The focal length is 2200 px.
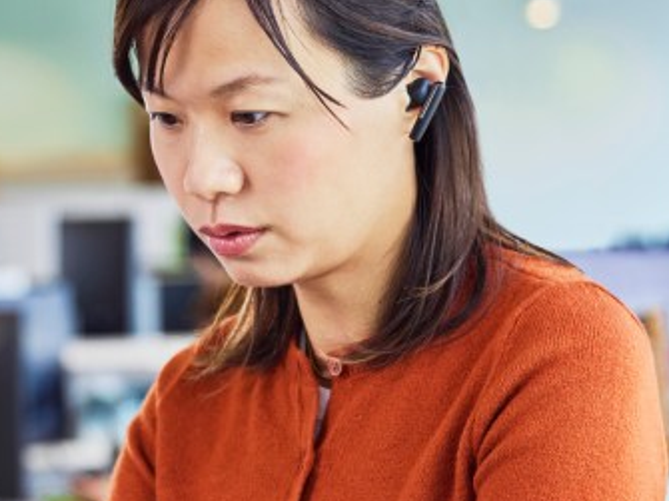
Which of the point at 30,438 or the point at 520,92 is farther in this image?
the point at 520,92

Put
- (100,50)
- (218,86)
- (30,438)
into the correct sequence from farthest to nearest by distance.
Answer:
(100,50) → (30,438) → (218,86)

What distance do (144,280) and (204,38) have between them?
6088mm

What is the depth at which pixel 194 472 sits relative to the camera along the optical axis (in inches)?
67.3

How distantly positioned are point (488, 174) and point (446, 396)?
210mm

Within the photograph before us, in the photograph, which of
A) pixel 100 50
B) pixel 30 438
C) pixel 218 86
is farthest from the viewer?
pixel 100 50

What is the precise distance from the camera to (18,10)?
1330 centimetres

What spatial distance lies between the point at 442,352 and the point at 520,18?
39.2ft

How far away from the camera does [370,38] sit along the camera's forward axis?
4.94 ft

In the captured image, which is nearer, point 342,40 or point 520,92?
point 342,40

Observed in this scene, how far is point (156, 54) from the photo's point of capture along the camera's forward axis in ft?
4.88

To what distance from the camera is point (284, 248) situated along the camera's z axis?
1502mm

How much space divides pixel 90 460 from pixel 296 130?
13.2ft

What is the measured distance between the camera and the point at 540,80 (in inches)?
528

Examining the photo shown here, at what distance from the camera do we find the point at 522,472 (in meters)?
1.45

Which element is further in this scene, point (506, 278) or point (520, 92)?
point (520, 92)

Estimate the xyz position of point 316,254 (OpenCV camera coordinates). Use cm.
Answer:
(-1, 0, 152)

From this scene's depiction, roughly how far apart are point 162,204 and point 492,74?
2.71 m

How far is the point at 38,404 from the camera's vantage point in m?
4.98

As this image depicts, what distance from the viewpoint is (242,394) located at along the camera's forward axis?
1720mm

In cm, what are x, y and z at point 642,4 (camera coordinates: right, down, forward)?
(180, -145, 1338)

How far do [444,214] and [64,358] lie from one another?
4082 millimetres

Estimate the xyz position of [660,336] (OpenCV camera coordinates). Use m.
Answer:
(0.48, 0.13, 3.33)
